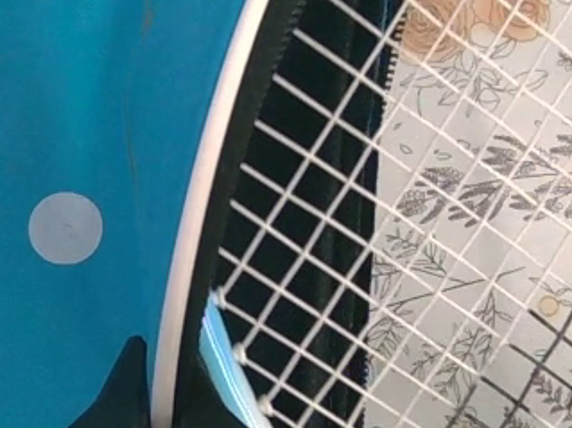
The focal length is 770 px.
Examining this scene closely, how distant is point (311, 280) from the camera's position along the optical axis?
293 millimetres

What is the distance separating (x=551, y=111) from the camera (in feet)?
1.10

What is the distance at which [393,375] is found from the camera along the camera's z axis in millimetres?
303

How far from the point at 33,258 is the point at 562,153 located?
0.730ft

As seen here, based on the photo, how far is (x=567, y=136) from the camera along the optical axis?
336 millimetres

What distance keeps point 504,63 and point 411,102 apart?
1.76 inches

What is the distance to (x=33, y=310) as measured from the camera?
0.21 m

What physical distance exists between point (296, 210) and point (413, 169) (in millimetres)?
55

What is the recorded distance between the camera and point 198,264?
0.366 ft

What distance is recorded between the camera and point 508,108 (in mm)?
327

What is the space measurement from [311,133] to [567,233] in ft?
0.39

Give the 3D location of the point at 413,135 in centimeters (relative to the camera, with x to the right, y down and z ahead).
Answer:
(4.9, -3.1, 31.8)

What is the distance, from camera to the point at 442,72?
1.068ft

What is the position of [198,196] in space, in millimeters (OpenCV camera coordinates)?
(-13, -3, 111)

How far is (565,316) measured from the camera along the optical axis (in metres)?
0.33

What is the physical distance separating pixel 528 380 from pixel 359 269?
0.08 m

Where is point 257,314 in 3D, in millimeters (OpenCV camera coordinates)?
(-11, 37, 283)
